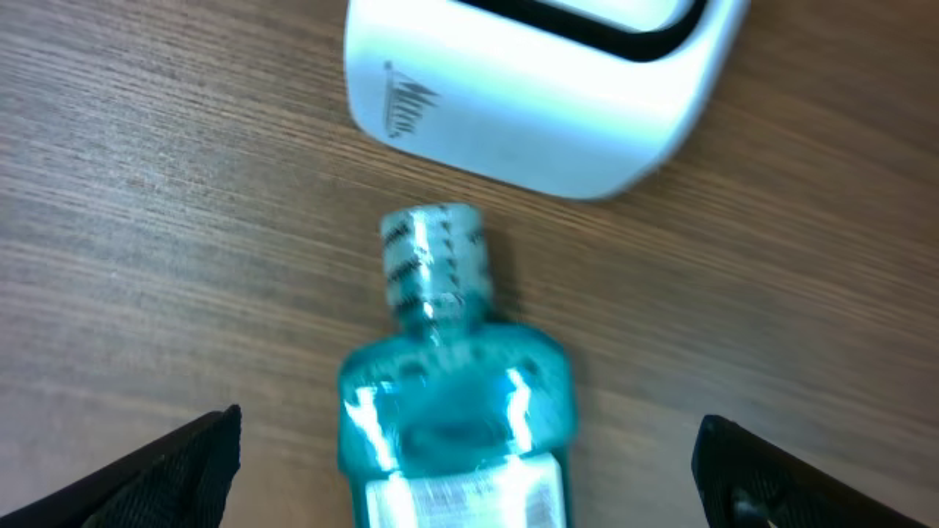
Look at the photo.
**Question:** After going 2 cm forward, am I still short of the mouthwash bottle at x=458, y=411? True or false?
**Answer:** True

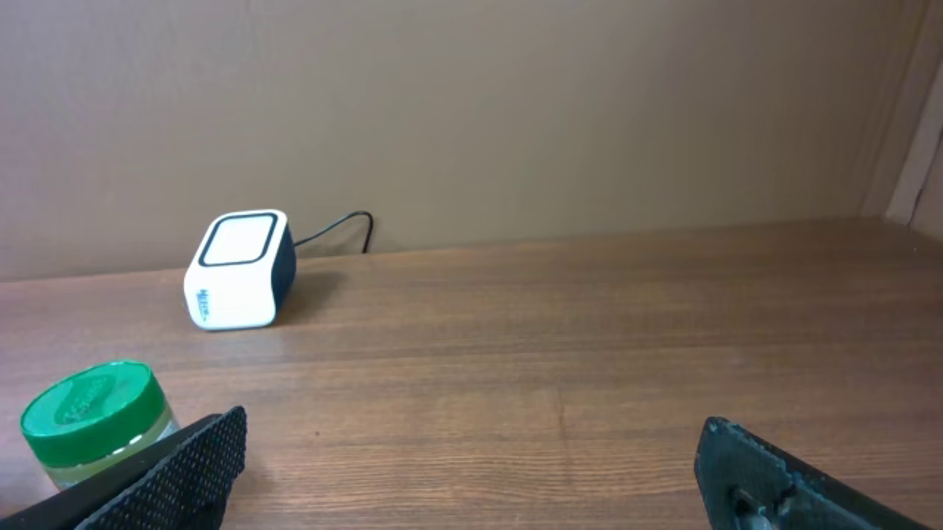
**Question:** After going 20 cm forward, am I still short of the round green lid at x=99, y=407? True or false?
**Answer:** False

